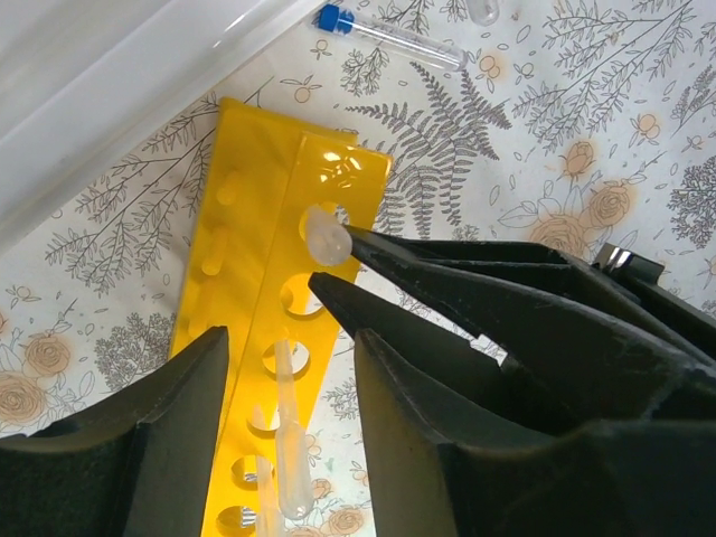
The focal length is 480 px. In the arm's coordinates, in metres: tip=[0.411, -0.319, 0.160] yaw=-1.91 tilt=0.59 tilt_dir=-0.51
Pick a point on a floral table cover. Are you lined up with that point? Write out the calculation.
Floral table cover: at (587, 142)
Where the gripper would land: (278, 278)
Gap right in the picture ≈ 0.195 m
Gap up in the picture ≈ 0.054 m
Picture right, in the arm's axes = (cos(yaw), sin(yaw)) = (cos(-1.91), sin(-1.91)) = (-0.333, -0.943)
Picture up, in the arm's axes = (-sin(yaw), cos(yaw)) = (0.943, -0.333)
Move = gap right * picture right + gap up * picture up = 0.195 * (-0.333, -0.943) + 0.054 * (0.943, -0.333) = (-0.014, -0.202) m
Goal = tip + move = (0.411, -0.319) + (-0.014, -0.202) = (0.397, -0.521) m
Distance to move = sqrt((-0.014)^2 + (-0.202)^2) = 0.202 m
Lined up (within 0.02 m)? 0.202 >= 0.02, so no
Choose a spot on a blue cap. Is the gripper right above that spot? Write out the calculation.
Blue cap: at (330, 22)
Where the gripper would land: (278, 278)
Gap right in the picture ≈ 0.034 m
Gap up in the picture ≈ 0.114 m
Picture right, in the arm's axes = (cos(yaw), sin(yaw)) = (cos(-1.91), sin(-1.91)) = (-0.333, -0.943)
Picture up, in the arm's axes = (-sin(yaw), cos(yaw)) = (0.943, -0.333)
Move = gap right * picture right + gap up * picture up = 0.034 * (-0.333, -0.943) + 0.114 * (0.943, -0.333) = (0.096, -0.070) m
Goal = tip + move = (0.411, -0.319) + (0.096, -0.070) = (0.507, -0.389) m
Distance to move = sqrt(0.096^2 + (-0.070)^2) = 0.119 m
Lined up (within 0.02 m)? 0.119 >= 0.02, so no
